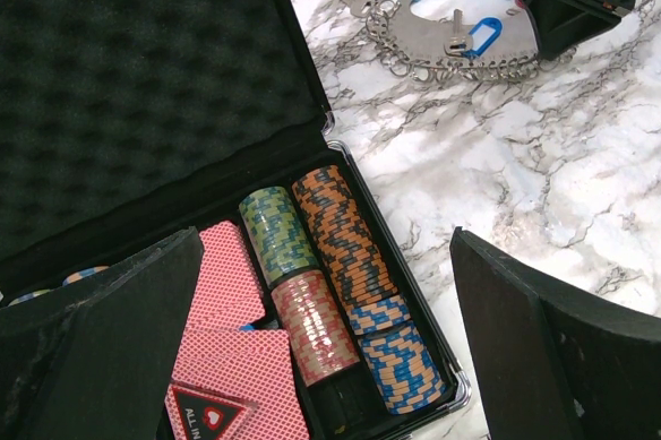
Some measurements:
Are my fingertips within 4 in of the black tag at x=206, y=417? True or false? False
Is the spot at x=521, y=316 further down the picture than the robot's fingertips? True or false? True
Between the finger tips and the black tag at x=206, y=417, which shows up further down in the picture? The black tag at x=206, y=417
